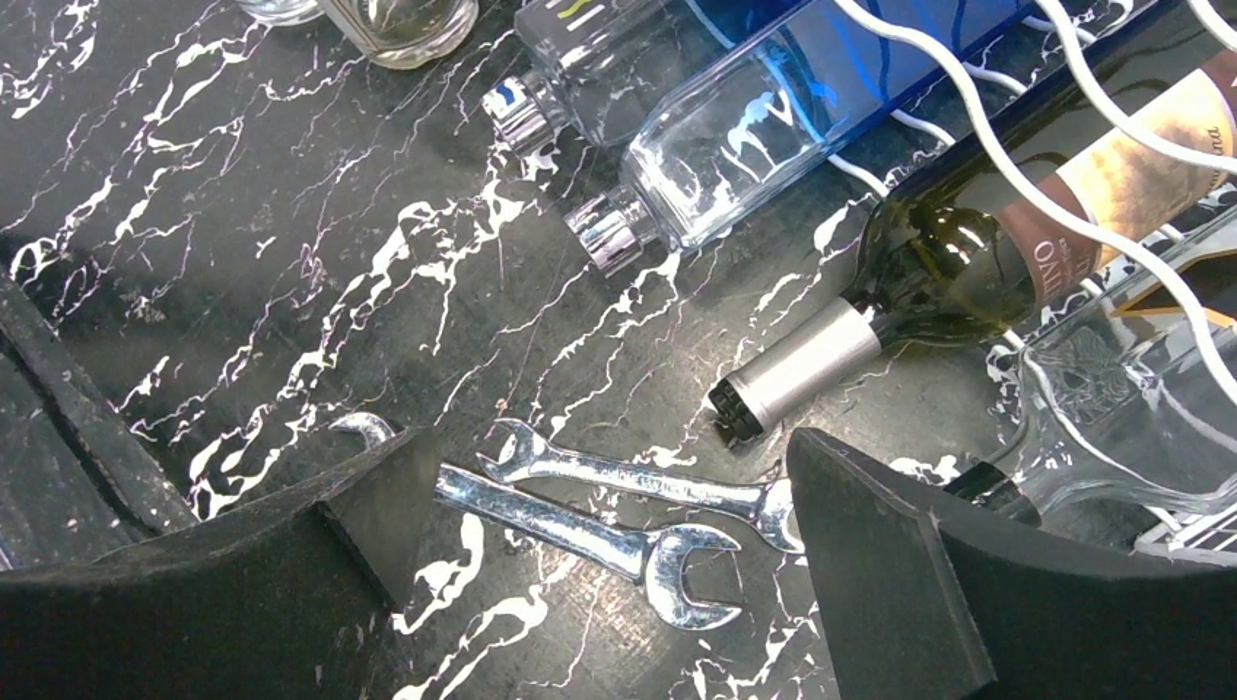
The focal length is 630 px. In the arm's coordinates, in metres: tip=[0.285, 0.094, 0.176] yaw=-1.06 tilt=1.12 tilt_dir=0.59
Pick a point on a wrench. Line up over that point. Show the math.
Wrench: at (642, 554)
Spot straight below the gripper: (670, 475)
Gap right in the picture ~ -0.014 m
Gap up in the picture ~ -0.036 m
Picture right, in the arm's axes = (cos(yaw), sin(yaw)) = (cos(-1.06), sin(-1.06)) = (0.489, -0.872)
Picture up, in the arm's axes = (-sin(yaw), cos(yaw)) = (0.872, 0.489)
Move = gap right * picture right + gap up * picture up = -0.014 * (0.489, -0.872) + (-0.036) * (0.872, 0.489) = (-0.038, -0.005) m
New position = tip + move = (0.285, 0.094) + (-0.038, -0.005) = (0.247, 0.089) m
Length of the move = sqrt((-0.038)**2 + (-0.005)**2) = 0.038 m
Lined up before moving (within 0.02 m)? 0.038 >= 0.02, so no
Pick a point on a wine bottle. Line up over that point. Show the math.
Wine bottle: at (967, 258)
Spot straight below the gripper: (670, 475)
Gap right in the picture ~ 0.121 m
Gap up in the picture ~ 0.074 m
Picture right, in the arm's axes = (cos(yaw), sin(yaw)) = (cos(-1.06), sin(-1.06)) = (0.489, -0.872)
Picture up, in the arm's axes = (-sin(yaw), cos(yaw)) = (0.872, 0.489)
Move = gap right * picture right + gap up * picture up = 0.121 * (0.489, -0.872) + 0.074 * (0.872, 0.489) = (0.124, -0.069) m
New position = tip + move = (0.285, 0.094) + (0.124, -0.069) = (0.409, 0.025) m
Length of the move = sqrt(0.124**2 + (-0.069)**2) = 0.142 m
Lined up before moving (within 0.02 m)? 0.142 >= 0.02, so no
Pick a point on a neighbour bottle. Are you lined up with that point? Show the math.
Neighbour bottle: at (813, 80)
Spot straight below the gripper: (670, 475)
Gap right in the picture ~ 0.070 m
Gap up in the picture ~ 0.154 m
Picture right, in the arm's axes = (cos(yaw), sin(yaw)) = (cos(-1.06), sin(-1.06)) = (0.489, -0.872)
Picture up, in the arm's axes = (-sin(yaw), cos(yaw)) = (0.872, 0.489)
Move = gap right * picture right + gap up * picture up = 0.070 * (0.489, -0.872) + 0.154 * (0.872, 0.489) = (0.169, 0.014) m
New position = tip + move = (0.285, 0.094) + (0.169, 0.014) = (0.454, 0.108) m
Length of the move = sqrt(0.169**2 + 0.014**2) = 0.170 m
Lined up (within 0.02 m)? 0.170 >= 0.02, so no
